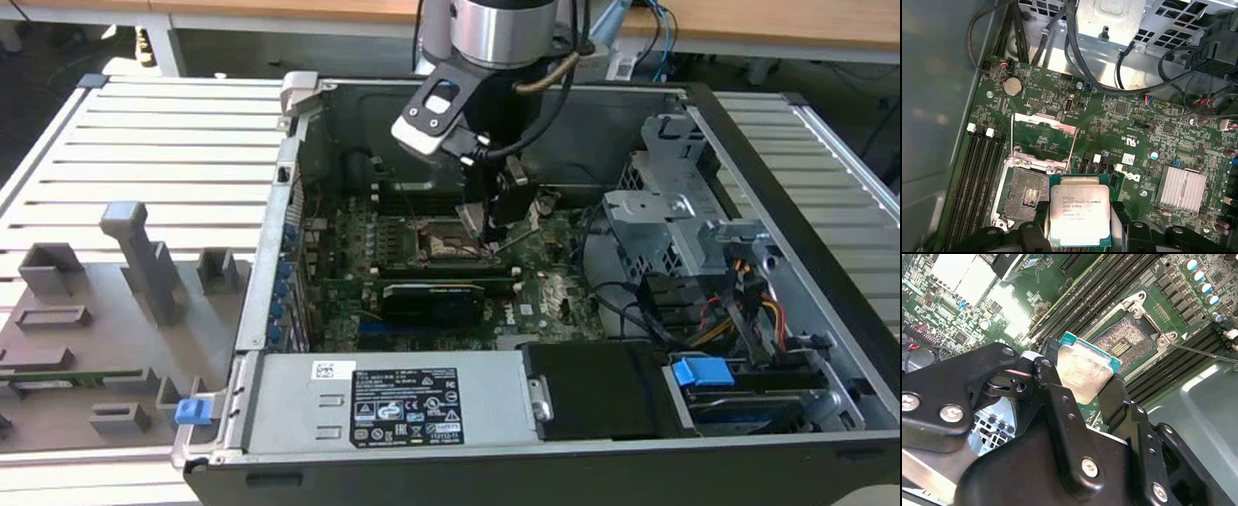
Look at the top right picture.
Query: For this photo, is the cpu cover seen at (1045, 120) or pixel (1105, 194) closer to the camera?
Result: pixel (1105, 194)
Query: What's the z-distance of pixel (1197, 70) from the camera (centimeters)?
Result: ~19 cm
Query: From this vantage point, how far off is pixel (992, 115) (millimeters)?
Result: ~233 mm
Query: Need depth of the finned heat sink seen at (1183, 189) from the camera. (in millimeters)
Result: ~224 mm
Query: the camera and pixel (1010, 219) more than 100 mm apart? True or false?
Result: true
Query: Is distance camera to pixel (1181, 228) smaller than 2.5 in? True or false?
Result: false
